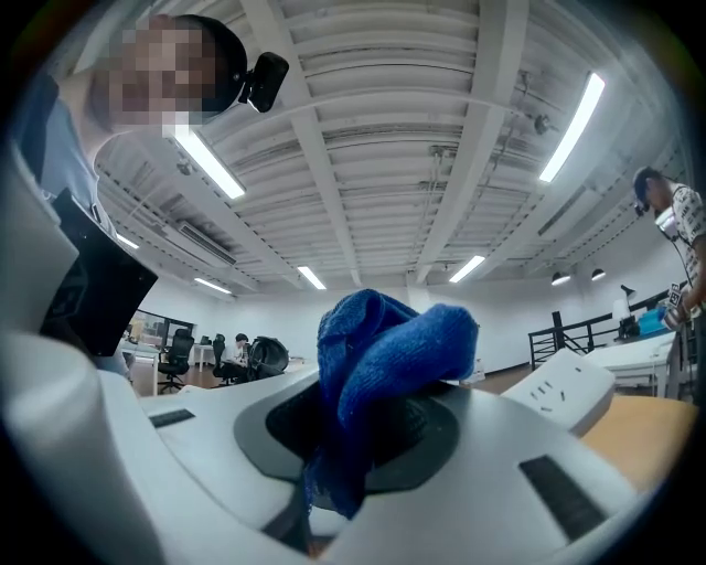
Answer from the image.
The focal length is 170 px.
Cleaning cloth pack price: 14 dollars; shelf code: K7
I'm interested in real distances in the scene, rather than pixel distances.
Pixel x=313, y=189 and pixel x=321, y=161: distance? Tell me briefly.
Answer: The distance of pixel x=313, y=189 from pixel x=321, y=161 is about 0.59 meters.
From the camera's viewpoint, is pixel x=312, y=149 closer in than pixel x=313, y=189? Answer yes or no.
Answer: yes
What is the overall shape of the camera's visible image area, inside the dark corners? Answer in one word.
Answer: Round
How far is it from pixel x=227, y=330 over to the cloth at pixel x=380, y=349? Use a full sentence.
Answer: The vector from pixel x=227, y=330 to the cloth at pixel x=380, y=349 has a length of 5.75 meters.
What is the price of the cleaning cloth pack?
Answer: 14 dollars
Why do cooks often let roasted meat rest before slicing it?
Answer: Resting helps the meat keep more of its juices when it is cut.
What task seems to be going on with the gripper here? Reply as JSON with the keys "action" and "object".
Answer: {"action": "holding or picking up", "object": "blue cloth"}
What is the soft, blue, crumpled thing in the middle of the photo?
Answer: A cloth or towel
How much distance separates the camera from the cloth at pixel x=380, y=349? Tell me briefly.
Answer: The cloth at pixel x=380, y=349 sits 0.07 meters from the camera.
